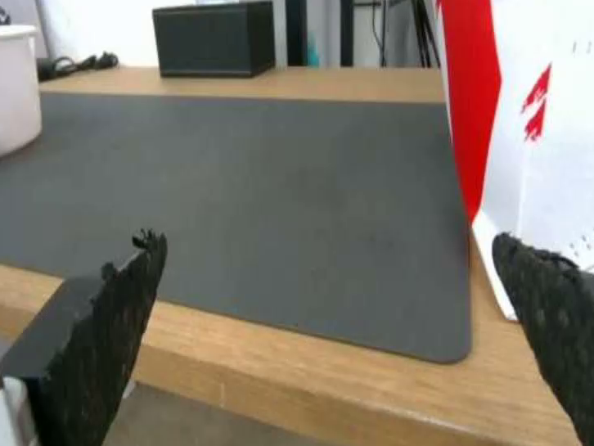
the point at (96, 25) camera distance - 0.99 meters
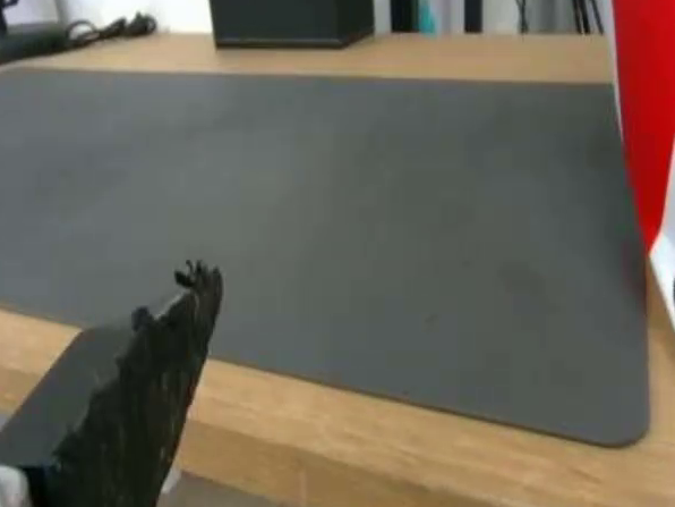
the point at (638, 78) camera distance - 0.20 meters
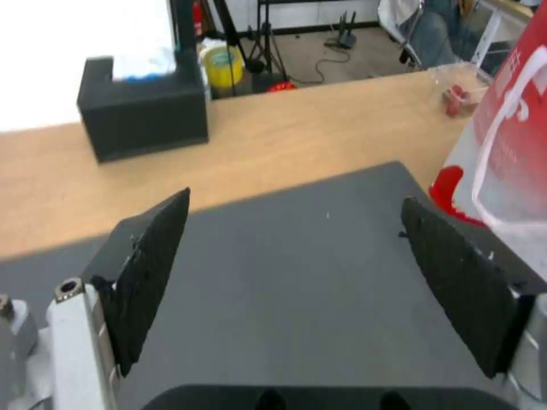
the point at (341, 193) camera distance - 0.55 meters
